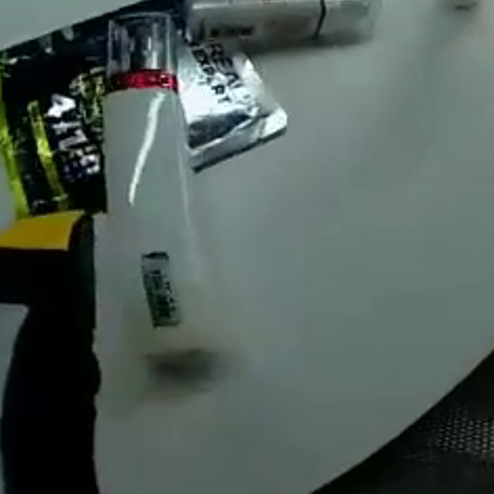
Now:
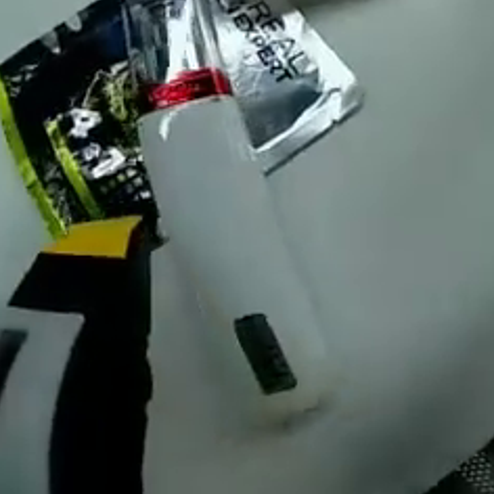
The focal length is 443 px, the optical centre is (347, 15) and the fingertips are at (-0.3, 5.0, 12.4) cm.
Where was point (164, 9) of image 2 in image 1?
[142, 28]
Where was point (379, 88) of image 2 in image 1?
[304, 122]
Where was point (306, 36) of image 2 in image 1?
[248, 74]
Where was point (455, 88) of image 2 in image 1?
[368, 131]
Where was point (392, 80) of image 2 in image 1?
[317, 118]
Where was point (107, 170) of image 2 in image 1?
[71, 144]
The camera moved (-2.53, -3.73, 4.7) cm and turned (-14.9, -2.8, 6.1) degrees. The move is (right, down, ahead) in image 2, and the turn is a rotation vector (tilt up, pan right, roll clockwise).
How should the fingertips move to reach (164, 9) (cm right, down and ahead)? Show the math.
Same point in image 1: (142, 28)
Lens distortion: significant, but it mostly cancels in the depth
With the camera's turn undone = (142, 28) rotated by (14.9, 2.8, -6.1) degrees = (160, -67)
Disparity in y = -67 - 9 = -76 px
Pixels from centre = -67 - 15 = -82 px
Depth = (focal length × move down - pixels from centre × move ahead) / disparity = (443 × (-3.73) - (-82) × 4.7) / (-76) = (-1652.39 - (-385.4)) / (-76) = -1266.99 / (-76) = 16.7 cm
Right of the camera ≈ -7.3 cm
Down from the camera ≈ -0.2 cm
From the fingertips = (right, down, depth) - fingertips = (-7.3, -0.2, 16.7) - (-0.3, 5.0, 12.4) = (-7.0, -5.2, 4.3) cm
Between the fingers? no
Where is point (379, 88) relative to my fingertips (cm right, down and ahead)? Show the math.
Same point in image 1: (304, 122)
Lens distortion: small
With the camera's turn undone = (304, 122) rotated by (14.9, 2.8, -6.1) degrees = (332, 8)
Disparity in y = 8 - 88 = -80 px
Pixels from centre = 8 - 15 = -7 px
Depth = (focal length × move down - pixels from centre × move ahead) / disparity = (443 × (-3.73) - (-7) × 4.7) / (-80) = (-1652.39 - (-32.9)) / (-80) = -1619.49 / (-80) = 20.2 cm
Right of the camera = (x - centre x) × depth / focal length = (379 - 347) × 20.2 / 443 = 1.5 cm
Down from the camera = (y - centre y) × depth / focal length = (88 - 15) × 20.2 / 443 = 3.3 cm
From the fingertips = (right, down, depth) - fingertips = (1.5, 3.3, 20.2) - (-0.3, 5.0, 12.4) = (1.8, -1.7, 7.8) cm
Between the fingers? no
